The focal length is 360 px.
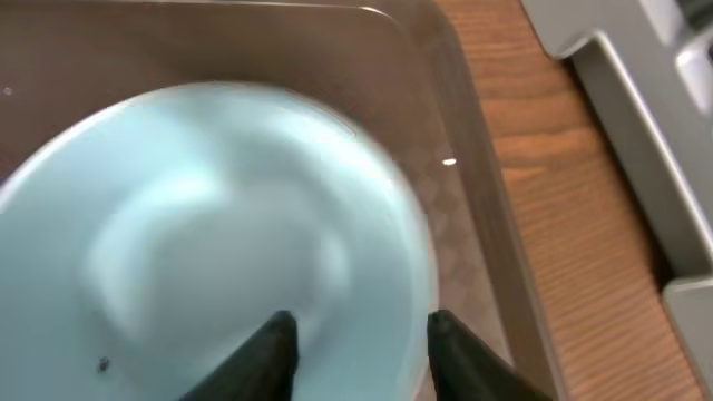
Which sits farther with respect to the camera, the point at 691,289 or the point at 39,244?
the point at 691,289

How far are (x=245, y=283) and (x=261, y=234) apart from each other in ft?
0.063

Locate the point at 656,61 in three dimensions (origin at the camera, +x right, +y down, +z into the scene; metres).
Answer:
(0.154, -0.072, 0.185)

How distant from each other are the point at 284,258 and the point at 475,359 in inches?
3.55

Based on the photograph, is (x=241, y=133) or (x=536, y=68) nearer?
(x=241, y=133)

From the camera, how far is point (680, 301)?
7.85 inches

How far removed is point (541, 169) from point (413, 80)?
0.092 m

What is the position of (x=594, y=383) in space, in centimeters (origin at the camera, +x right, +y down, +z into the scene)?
(12.0, 9.3, 18.3)

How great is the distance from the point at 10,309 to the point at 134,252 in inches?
1.34

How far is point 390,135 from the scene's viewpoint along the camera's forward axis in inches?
7.32

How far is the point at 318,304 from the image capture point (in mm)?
138

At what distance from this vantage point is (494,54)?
228 mm

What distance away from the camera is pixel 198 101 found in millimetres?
120

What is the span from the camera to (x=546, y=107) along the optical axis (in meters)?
0.227

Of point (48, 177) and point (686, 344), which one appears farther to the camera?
point (686, 344)

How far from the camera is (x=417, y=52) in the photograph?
0.206 m

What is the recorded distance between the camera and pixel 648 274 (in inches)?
8.34

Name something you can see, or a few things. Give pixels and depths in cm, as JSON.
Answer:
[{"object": "light blue cup", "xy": [224, 245], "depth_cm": 13.7}]
